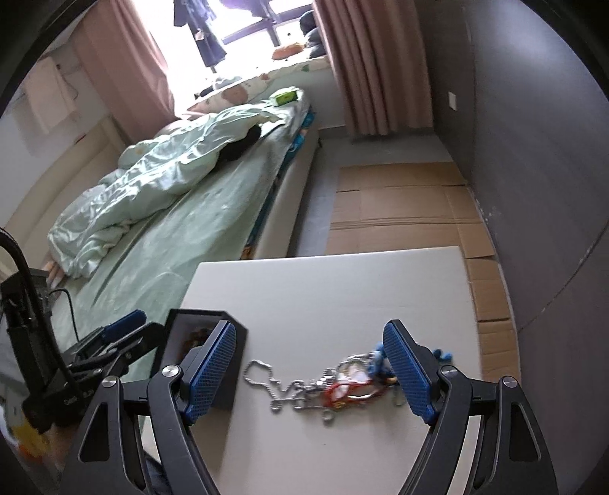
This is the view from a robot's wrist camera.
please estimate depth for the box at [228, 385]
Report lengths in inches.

roughly 9 inches

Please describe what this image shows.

A gripper with blue-padded fingers is positioned over a white tabletop holding a dark open box and a tangle of chains and colourful trinkets, with an unmade bed, curtains and flattened cardboard on the floor in the background.

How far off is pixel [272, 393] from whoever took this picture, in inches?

roughly 9 inches

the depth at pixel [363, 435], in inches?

roughly 7 inches

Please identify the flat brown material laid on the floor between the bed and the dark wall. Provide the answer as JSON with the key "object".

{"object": "cardboard"}

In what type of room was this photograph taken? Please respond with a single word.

Bedroom

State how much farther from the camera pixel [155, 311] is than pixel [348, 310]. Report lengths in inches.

roughly 4 inches

